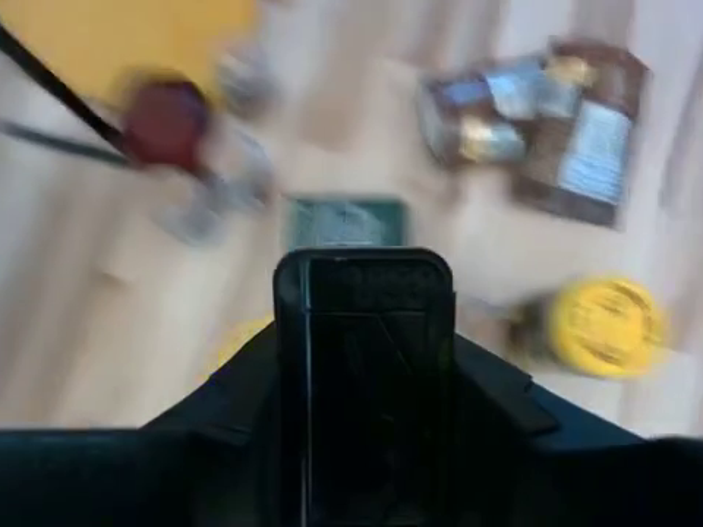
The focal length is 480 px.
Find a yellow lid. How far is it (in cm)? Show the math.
Position in the image: (604, 319)
Opposite edges: (606, 278), (606, 375)
Apparent size = 375 - 278 = 97 px
Actual size ≈ 4.4 cm
Depth = focal length · actual size / apparent size = 480 · 4.4 / 97 = 21.8 cm
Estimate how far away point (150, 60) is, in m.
0.371
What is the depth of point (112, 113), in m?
0.372
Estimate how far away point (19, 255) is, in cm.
35.4
